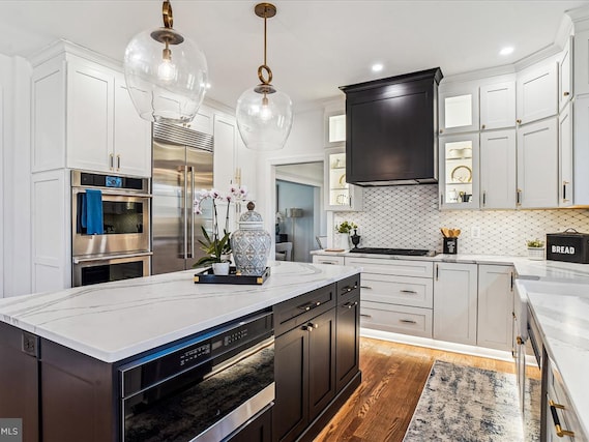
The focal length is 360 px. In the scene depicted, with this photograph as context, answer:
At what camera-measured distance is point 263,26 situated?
2831 millimetres

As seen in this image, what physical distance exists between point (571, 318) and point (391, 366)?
77.5 inches

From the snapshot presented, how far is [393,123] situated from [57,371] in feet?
12.0

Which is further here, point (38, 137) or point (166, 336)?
point (38, 137)

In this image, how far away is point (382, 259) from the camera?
3932 mm

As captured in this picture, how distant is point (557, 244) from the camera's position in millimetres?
3202

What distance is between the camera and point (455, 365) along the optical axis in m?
3.33

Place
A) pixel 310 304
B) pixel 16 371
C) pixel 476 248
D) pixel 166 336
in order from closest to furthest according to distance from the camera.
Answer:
pixel 166 336 < pixel 16 371 < pixel 310 304 < pixel 476 248

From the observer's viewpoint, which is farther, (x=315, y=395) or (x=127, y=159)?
(x=127, y=159)

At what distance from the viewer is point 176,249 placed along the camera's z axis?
404 cm

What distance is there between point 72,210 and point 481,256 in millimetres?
3997

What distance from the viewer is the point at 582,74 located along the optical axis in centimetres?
273

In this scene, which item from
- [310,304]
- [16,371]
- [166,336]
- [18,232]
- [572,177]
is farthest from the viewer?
[18,232]

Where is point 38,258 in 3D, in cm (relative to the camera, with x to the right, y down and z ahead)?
(-235, 34, 324)

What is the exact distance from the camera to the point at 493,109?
12.1 feet

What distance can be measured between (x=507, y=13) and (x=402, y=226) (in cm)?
232

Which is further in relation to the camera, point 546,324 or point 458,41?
point 458,41

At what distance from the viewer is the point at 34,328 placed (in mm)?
1224

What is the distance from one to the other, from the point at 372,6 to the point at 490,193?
2172 millimetres

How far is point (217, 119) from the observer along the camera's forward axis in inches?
185

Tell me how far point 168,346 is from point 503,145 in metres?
3.67

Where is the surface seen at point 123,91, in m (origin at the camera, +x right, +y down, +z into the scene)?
(-1.68, -1.27, 3.49)

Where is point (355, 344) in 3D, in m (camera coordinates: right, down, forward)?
(0.46, 0.94, 2.78)
